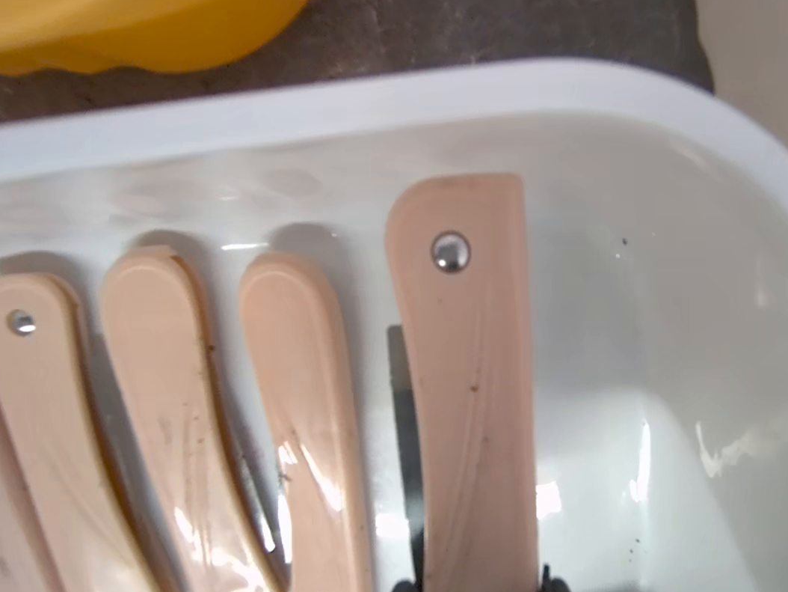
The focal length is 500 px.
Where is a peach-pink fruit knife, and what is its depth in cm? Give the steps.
Position in the image: (467, 396)
Opposite edges: (422, 472), (535, 465)
Apparent size = √((535 − 422)² + (472 − 465)²) = 113 px
True size ≈ 1.9 cm
Depth = focal length × true size ÷ apparent size = 500 × 1.9 ÷ 113 = 8.4 cm
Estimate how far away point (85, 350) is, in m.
0.126
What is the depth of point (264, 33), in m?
0.108
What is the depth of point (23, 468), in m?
0.125
